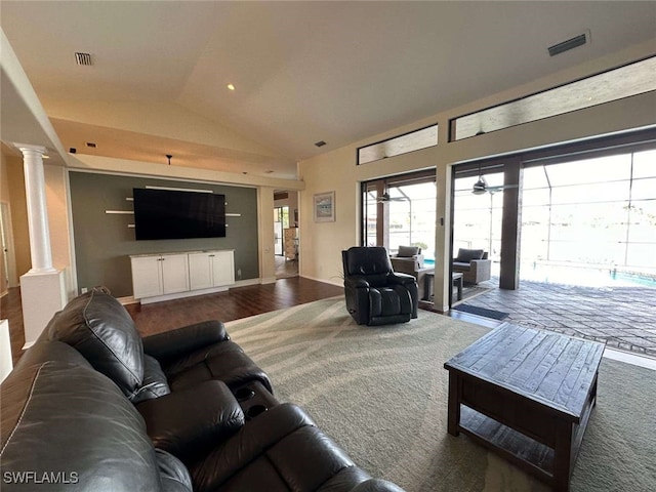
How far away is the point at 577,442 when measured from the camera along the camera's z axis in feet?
5.23

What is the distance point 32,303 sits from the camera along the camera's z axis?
3234mm

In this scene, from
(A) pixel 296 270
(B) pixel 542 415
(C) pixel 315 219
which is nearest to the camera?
(B) pixel 542 415

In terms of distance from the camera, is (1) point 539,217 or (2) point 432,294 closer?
(2) point 432,294

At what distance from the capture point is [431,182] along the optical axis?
25.1ft

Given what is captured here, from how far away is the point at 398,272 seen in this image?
523 centimetres

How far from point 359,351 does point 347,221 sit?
342 centimetres

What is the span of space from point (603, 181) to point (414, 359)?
7.31 m

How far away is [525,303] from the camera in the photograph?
4656mm

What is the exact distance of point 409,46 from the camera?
10.5ft

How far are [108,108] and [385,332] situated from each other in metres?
5.82

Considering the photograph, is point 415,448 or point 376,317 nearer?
point 415,448

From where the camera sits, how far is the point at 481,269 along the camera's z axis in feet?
20.5

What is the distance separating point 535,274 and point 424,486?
26.2 ft

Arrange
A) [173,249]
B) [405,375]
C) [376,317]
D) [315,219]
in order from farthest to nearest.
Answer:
1. [315,219]
2. [173,249]
3. [376,317]
4. [405,375]

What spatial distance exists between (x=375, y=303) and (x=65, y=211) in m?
5.03

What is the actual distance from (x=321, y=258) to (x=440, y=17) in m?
4.90

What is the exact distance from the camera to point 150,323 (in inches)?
155

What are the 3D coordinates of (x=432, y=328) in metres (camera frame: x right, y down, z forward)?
(1.34, 1.06, 3.56)

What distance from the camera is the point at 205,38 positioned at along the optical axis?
364 centimetres

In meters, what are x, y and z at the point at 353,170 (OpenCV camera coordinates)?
(0.52, -1.57, 5.75)

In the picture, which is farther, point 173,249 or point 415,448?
point 173,249

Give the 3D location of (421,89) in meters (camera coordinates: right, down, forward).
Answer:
(1.30, -2.16, 3.82)
